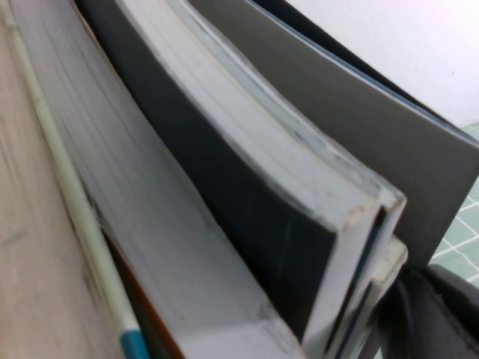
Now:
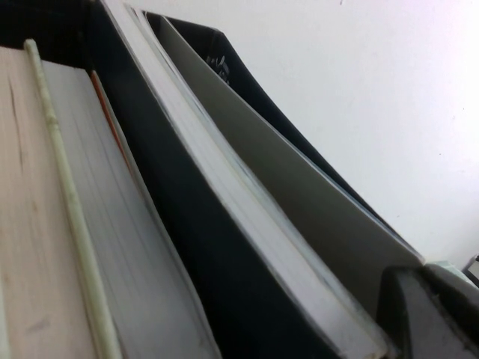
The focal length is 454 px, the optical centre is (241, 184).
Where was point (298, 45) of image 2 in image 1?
out of view
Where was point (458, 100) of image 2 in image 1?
out of view
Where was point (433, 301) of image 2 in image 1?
on the gripper
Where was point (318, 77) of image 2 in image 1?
out of view
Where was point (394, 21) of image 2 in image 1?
out of view
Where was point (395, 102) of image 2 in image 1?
out of view
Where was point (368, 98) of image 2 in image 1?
out of view
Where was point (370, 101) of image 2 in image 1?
out of view
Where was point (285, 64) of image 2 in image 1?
out of view
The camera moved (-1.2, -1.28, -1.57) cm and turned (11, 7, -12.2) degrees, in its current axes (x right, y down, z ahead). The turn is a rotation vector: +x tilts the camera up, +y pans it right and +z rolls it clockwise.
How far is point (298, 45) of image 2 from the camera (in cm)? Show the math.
Match in image 1: out of view, so can't triangulate
Depth by eye ≈ 33.7 cm
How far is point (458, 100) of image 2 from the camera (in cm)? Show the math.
Match in image 1: out of view, so can't triangulate
Depth by eye ≈ 49.2 cm
